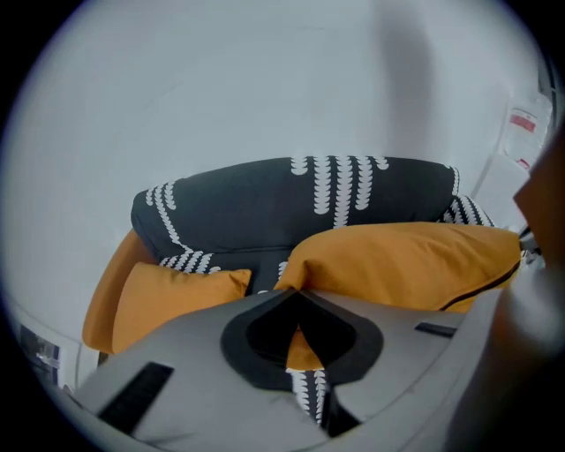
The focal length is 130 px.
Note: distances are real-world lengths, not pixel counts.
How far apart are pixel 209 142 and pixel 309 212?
1.161ft

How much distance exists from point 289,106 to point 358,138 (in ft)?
0.686

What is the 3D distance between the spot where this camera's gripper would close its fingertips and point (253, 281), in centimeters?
31.3

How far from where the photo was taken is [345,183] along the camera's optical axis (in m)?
0.349

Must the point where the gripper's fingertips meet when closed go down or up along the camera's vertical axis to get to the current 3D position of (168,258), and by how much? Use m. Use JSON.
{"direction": "down", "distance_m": 0.100}

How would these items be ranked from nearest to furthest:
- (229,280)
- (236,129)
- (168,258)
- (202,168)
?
(229,280) → (236,129) → (202,168) → (168,258)

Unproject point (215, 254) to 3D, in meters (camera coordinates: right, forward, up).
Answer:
(-0.274, 0.464, -0.121)

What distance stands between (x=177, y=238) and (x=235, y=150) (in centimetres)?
39.2

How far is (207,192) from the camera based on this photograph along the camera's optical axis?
1.157ft

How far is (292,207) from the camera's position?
379 mm

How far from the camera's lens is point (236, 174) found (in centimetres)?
34.0

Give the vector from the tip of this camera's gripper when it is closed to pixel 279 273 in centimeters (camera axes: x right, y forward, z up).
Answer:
(-3.4, 28.3, -10.1)

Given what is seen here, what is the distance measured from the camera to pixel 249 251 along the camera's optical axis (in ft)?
1.537

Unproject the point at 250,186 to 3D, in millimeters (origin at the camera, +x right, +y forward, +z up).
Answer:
(-103, 351, 100)

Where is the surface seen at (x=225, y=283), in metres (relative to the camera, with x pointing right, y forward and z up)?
(-0.127, 0.243, -0.124)

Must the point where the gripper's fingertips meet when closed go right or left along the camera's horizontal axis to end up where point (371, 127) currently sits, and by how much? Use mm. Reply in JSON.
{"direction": "right", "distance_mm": 225}

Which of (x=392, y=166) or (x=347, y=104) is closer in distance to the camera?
(x=347, y=104)

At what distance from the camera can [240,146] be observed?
0.328m

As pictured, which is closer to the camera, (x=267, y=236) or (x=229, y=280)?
(x=229, y=280)

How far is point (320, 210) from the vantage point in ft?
1.264

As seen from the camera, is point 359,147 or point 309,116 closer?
point 309,116

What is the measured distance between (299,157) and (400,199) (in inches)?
14.33

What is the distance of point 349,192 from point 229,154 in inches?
14.21

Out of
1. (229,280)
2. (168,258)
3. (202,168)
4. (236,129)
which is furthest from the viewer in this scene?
(168,258)

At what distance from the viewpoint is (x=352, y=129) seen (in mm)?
298

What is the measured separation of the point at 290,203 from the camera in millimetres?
375

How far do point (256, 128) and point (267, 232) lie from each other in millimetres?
304
